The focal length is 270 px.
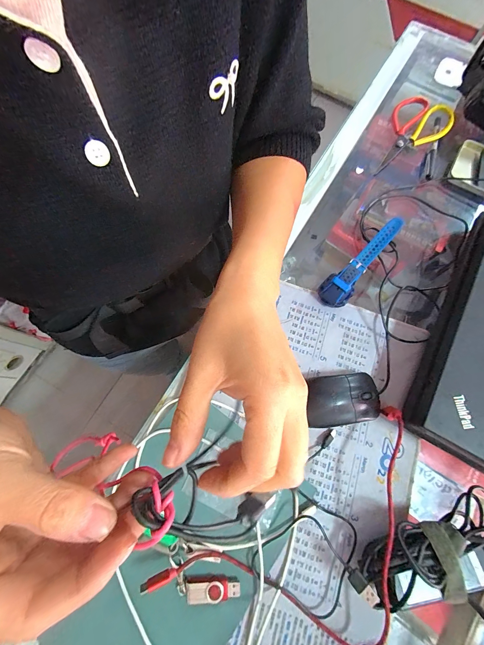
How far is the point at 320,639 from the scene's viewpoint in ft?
0.88

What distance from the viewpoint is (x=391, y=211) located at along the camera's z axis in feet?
1.67

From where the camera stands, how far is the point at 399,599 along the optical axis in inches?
9.72

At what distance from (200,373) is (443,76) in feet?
2.42

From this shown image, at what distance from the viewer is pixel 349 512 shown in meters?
0.30

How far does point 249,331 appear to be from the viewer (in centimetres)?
14.9

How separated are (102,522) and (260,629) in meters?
0.27

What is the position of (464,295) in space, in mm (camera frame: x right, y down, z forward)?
(268, -32, 326)

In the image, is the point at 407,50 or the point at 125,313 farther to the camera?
the point at 407,50

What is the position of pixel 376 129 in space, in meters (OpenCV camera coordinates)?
(0.297, -0.424, 0.596)

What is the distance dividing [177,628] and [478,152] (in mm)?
760

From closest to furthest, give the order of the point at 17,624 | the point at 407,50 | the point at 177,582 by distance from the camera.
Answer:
the point at 17,624, the point at 177,582, the point at 407,50

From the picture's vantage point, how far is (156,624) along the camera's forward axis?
26.7 cm

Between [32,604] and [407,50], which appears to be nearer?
[32,604]

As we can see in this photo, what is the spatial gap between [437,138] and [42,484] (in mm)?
659

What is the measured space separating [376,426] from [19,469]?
0.34 m

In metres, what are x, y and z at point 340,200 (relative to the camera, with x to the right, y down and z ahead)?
(0.256, -0.318, 0.705)

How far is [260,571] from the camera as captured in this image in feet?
0.90

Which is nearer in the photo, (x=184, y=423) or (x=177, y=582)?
(x=184, y=423)

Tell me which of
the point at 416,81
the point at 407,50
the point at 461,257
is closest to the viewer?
the point at 461,257

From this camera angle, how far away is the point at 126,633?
0.861ft

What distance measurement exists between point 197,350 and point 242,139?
186 millimetres

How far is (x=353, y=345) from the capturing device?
1.175 feet
